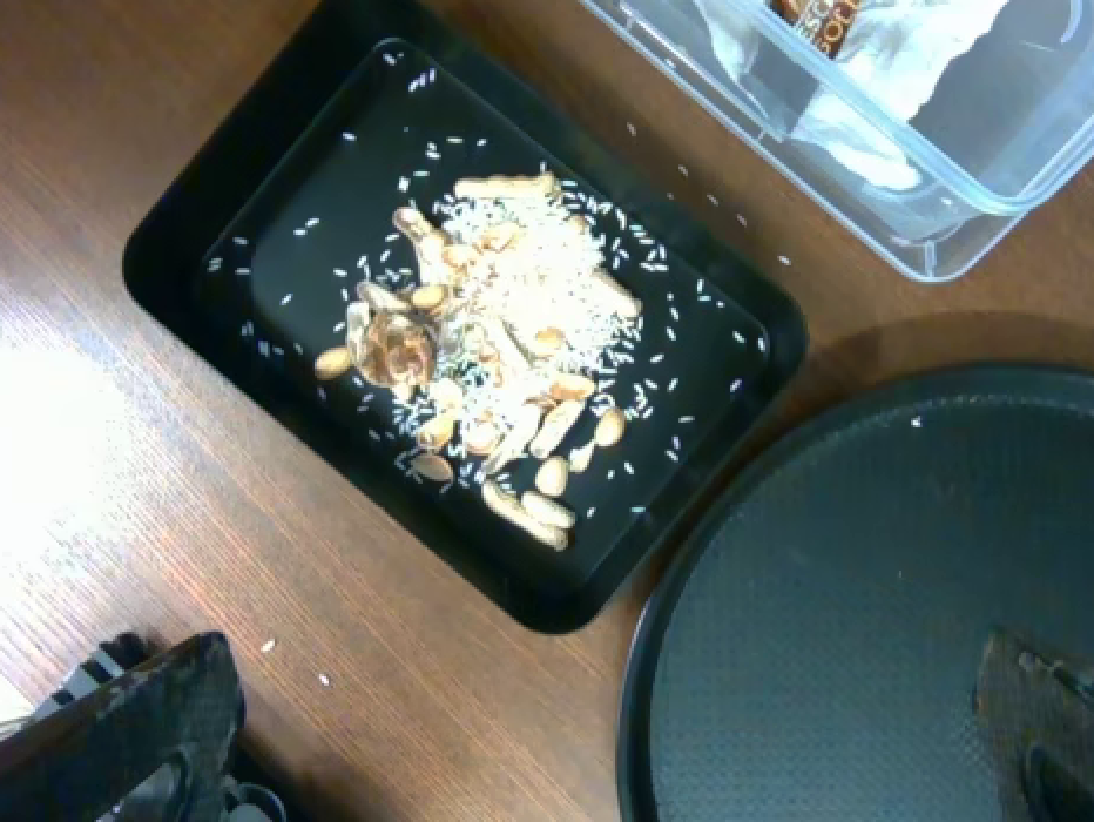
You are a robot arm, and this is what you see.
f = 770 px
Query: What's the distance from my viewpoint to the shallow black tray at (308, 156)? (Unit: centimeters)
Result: 38.0 centimeters or so.
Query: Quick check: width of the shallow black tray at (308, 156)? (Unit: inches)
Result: Probably around 7.8 inches.
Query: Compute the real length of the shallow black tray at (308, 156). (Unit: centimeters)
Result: That's around 27.8 centimeters.
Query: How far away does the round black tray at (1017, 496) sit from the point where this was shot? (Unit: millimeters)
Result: Somewhere near 370 millimeters.
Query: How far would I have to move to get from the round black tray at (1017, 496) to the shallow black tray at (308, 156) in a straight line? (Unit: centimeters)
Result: Looks like 38.9 centimeters.
